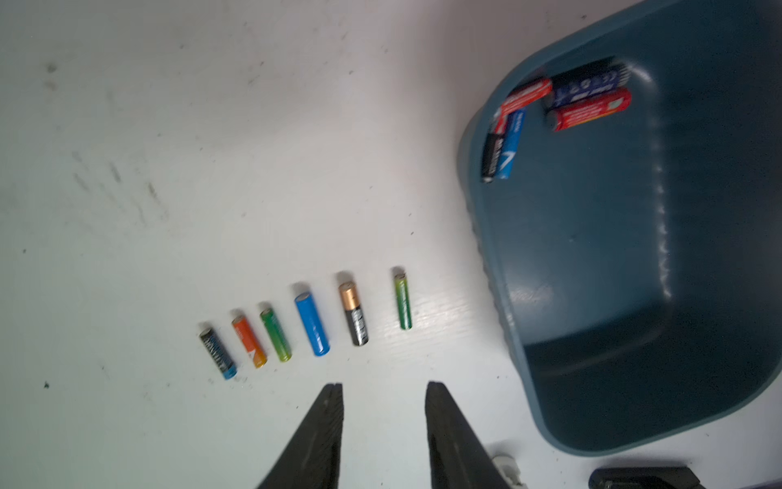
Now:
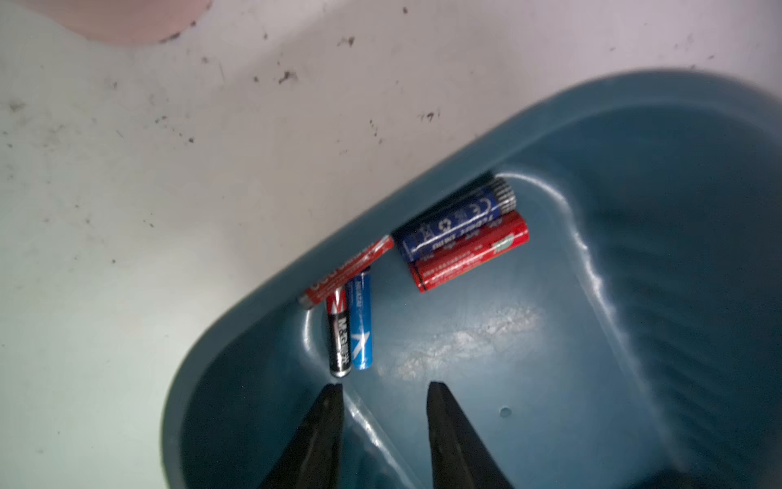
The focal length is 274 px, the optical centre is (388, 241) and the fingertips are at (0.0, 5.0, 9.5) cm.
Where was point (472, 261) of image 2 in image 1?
[594, 113]
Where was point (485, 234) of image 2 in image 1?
[605, 97]
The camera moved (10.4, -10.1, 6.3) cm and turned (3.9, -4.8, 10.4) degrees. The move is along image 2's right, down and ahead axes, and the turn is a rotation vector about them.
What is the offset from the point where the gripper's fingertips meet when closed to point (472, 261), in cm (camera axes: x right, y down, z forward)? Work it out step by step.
Same point in image 1: (594, 113)
Lens distortion: small, but non-square pixels can throw off triangulation
Depth: about 10.9 cm
Right of the camera = (x - centre x) * depth / focal length = (472 - 388) * 10.9 / 274 = 3.3 cm
Down from the camera = (y - centre y) * depth / focal length = (261 - 241) * 10.9 / 274 = 0.8 cm
From the fingertips = (right, down, depth) - fingertips = (3.3, 0.8, 10.9) - (0.0, 5.0, 9.5) = (3.3, -4.2, 1.4) cm
Between the fingers? no
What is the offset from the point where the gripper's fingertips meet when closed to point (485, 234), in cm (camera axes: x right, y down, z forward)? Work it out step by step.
Same point in image 1: (605, 97)
Lens distortion: small, but non-square pixels can throw off triangulation
Depth: about 10.7 cm
Right of the camera = (x - centre x) * depth / focal length = (485 - 388) * 10.7 / 274 = 3.8 cm
Down from the camera = (y - centre y) * depth / focal length = (234 - 241) * 10.7 / 274 = -0.3 cm
From the fingertips = (right, down, depth) - fingertips = (3.8, -0.3, 10.7) - (0.0, 5.0, 9.5) = (3.8, -5.3, 1.2) cm
Between the fingers? no
